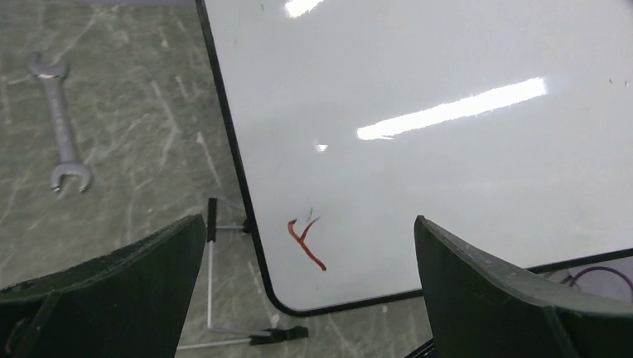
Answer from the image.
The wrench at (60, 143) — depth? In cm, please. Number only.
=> 47.0
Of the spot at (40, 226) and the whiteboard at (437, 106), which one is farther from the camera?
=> spot at (40, 226)
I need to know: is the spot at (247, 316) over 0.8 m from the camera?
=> No
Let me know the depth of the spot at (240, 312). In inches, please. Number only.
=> 18.2
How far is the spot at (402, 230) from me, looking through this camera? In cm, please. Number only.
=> 24.7
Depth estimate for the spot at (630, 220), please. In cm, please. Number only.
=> 23.4
